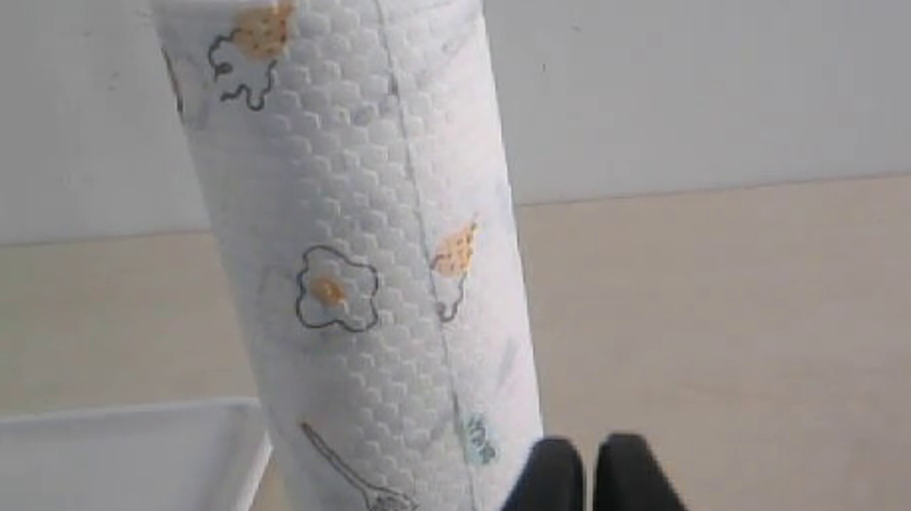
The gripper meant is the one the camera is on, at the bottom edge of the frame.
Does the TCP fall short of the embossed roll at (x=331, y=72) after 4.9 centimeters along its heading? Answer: yep
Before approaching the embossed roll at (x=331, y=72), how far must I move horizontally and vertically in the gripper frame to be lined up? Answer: left by 5.8 centimeters, up by 3.1 centimeters
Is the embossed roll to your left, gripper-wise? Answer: yep
